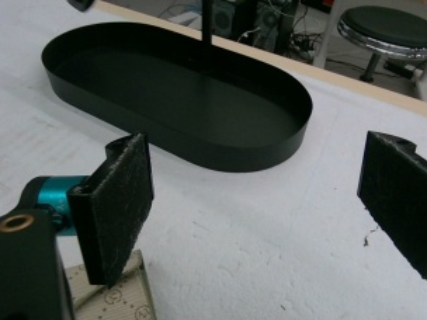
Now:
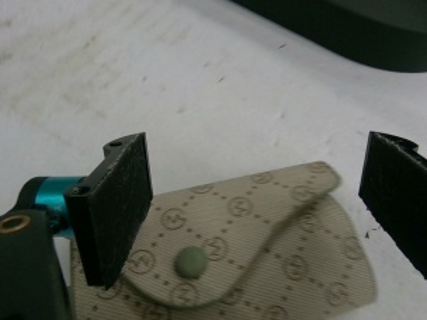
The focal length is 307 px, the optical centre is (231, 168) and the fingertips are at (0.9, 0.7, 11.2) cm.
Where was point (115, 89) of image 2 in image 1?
[5, 201]
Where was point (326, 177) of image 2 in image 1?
[132, 261]
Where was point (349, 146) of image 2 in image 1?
[183, 234]
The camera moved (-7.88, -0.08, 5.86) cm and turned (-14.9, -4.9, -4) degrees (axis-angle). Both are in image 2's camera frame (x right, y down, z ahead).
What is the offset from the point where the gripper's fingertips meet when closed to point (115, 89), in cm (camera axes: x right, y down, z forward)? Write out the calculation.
Same point in image 1: (5, 201)
Lens distortion: small
Corrected for the turn = (5, 201) rotated by (14.9, 4.9, 4) degrees = (42, 107)
Parallax in x = 42 - 115 = -73 px
Pixels from centre = 42 - 231 = -189 px
Depth = (focal length · move right - pixels from centre · move ahead) / parallax = (307 · (-7.88) - (-189) · 5.86) / (-73) = (-2419.16 - (-1107.54)) / (-73) = -1311.62 / (-73) = 18.0 cm
Right of the camera = (x - centre x) · depth / focal length = (115 - 231) · 18.0 / 307 = -6.8 cm
Down from the camera = (y - centre y) · depth / focal length = (89 - 168) · 18.0 / 307 = -4.6 cm
Offset = (right, down, depth) - fingertips = (-6.8, -4.6, 18.0) - (0.9, 0.7, 11.2) = (-7.7, -5.3, 6.8) cm
Would the fingertips close on that exact spot? no
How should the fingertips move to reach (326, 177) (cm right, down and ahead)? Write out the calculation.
Same point in image 1: (132, 261)
Lens distortion: small
Corrected for the turn = (132, 261) rotated by (14.9, 4.9, 4) degrees = (161, 172)
Parallax in x = 161 - 326 = -165 px
Pixels from centre = 161 - 231 = -70 px
Depth = (focal length · move right - pixels from centre · move ahead) / parallax = (307 · (-7.88) - (-70) · 5.86) / (-165) = (-2419.16 - (-410.2)) / (-165) = -2008.96 / (-165) = 12.2 cm
Right of the camera = (x - centre x) · depth / focal length = (326 - 231) · 12.2 / 307 = 3.8 cm
Down from the camera = (y - centre y) · depth / focal length = (177 - 168) · 12.2 / 307 = 0.4 cm
Offset = (right, down, depth) - fingertips = (3.8, 0.4, 12.2) - (0.9, 0.7, 11.2) = (2.9, -0.3, 1.0) cm
Would the fingertips close on that exact spot? maybe
